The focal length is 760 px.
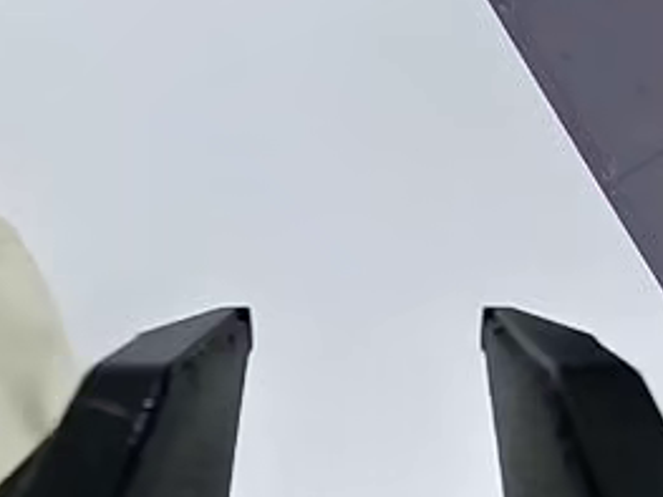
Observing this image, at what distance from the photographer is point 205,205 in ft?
0.677

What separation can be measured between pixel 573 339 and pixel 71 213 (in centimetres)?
13.6

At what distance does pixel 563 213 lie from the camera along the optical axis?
0.965 feet

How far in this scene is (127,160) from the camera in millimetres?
200

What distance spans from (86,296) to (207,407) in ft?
0.334

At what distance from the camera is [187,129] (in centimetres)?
21.3

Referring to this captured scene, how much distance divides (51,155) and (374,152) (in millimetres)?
102

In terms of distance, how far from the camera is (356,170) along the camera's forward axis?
24.2 cm

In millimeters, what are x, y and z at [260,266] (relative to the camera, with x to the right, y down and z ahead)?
(-19, 5, 207)

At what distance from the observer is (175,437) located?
0.072 meters

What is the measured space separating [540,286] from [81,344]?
0.530ft

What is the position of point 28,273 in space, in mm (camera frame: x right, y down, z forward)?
(-66, 6, 172)

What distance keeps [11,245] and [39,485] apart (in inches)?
4.77

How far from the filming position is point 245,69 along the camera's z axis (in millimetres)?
234

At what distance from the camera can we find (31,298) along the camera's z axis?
0.559 ft

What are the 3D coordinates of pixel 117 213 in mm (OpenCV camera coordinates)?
(-52, -8, 191)

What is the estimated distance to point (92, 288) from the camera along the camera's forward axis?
7.05 inches
